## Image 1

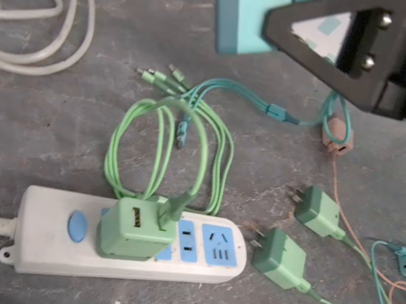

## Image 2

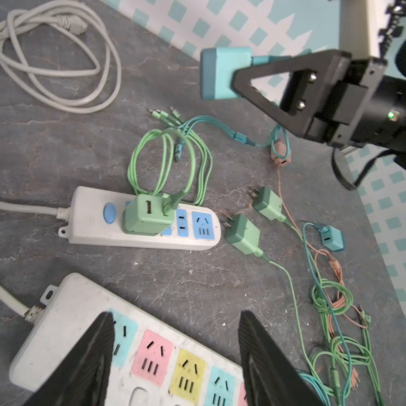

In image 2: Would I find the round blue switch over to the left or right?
Left

